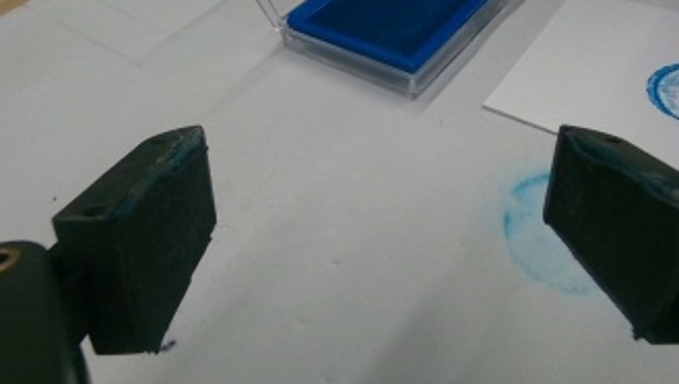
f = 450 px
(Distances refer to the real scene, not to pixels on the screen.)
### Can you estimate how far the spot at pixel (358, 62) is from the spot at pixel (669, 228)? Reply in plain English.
Close to 17.4 cm.

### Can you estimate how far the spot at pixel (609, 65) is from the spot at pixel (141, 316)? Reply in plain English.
Close to 22.0 cm.

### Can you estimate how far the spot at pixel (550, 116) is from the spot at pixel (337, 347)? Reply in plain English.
Close to 13.1 cm.

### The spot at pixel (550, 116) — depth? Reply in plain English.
Roughly 18.8 cm from the viewpoint.

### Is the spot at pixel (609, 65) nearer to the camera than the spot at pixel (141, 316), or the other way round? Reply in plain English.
The spot at pixel (141, 316) is closest.

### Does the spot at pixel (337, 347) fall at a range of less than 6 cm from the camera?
no

